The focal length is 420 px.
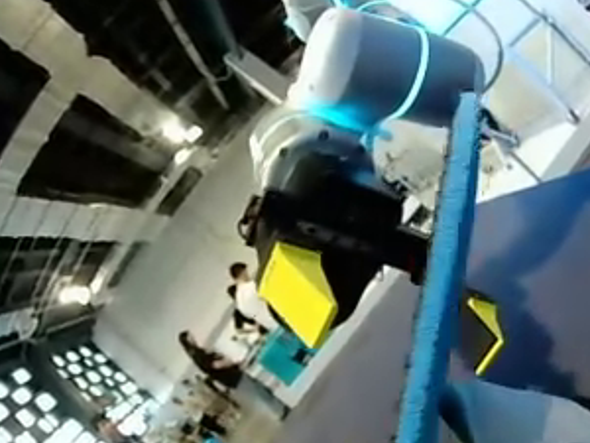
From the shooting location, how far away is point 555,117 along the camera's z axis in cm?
285.7

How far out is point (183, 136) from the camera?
23.731 feet

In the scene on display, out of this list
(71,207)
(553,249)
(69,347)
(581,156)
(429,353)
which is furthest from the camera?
(69,347)

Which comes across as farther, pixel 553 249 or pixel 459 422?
pixel 553 249

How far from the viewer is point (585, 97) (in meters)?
2.60

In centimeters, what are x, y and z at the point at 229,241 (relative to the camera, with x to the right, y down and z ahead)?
(-112.7, 30.5, 704.4)

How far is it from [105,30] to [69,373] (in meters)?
5.75

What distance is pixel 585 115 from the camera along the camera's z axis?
7.714ft

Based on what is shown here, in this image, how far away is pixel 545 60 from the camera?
8.696ft

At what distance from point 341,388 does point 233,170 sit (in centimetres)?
667.5

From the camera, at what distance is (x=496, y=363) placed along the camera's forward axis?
306 millimetres

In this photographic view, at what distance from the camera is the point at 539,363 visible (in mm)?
253

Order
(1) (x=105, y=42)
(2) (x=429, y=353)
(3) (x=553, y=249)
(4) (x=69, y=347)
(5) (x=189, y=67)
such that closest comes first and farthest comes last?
(2) (x=429, y=353) → (3) (x=553, y=249) → (1) (x=105, y=42) → (5) (x=189, y=67) → (4) (x=69, y=347)

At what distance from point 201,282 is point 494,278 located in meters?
6.95

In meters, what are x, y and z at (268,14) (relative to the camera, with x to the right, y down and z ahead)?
(-0.638, -3.456, 6.413)

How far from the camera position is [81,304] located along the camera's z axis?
24.393ft

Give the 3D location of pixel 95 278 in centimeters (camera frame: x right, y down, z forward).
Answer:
(-396.0, 90.2, 744.0)

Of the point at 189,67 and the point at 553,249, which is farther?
the point at 189,67

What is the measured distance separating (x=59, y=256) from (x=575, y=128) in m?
7.52

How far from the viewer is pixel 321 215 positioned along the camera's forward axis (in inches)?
9.46

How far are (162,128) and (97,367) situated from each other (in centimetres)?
446.4

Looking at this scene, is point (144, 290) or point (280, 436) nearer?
point (280, 436)

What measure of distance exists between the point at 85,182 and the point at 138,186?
1309mm
